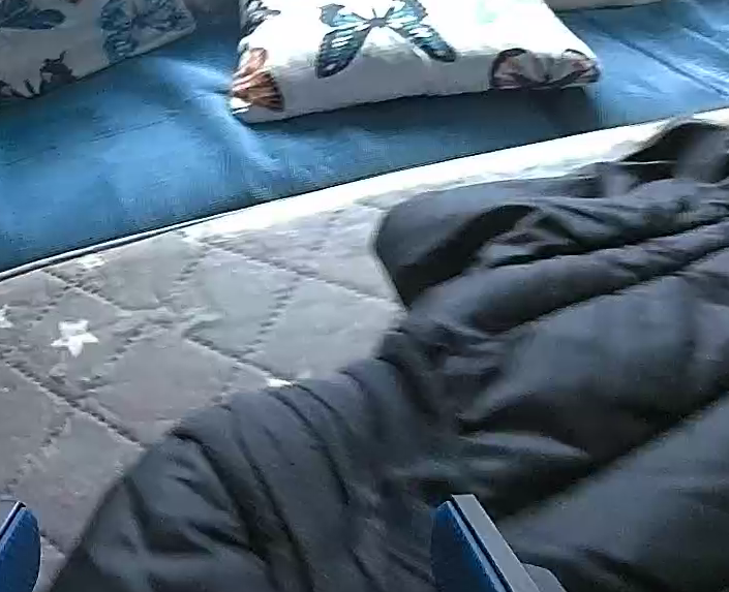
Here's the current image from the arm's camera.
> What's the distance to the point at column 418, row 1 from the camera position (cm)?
102.5 centimeters
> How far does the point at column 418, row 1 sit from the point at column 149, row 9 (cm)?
55.8 centimeters
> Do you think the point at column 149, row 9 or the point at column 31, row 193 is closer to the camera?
the point at column 31, row 193
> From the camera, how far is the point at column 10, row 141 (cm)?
101.3 centimeters
